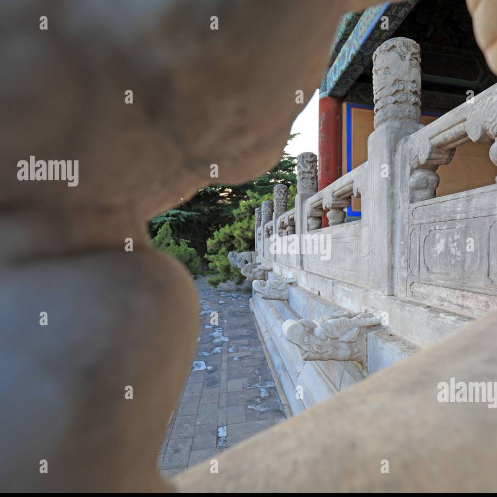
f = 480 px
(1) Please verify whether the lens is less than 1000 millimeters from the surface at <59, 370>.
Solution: yes
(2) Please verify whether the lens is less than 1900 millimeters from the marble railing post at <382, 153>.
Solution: no
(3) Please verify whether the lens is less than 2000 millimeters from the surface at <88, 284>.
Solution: yes
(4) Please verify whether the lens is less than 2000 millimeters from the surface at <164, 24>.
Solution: yes
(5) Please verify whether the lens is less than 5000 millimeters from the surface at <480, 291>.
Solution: yes
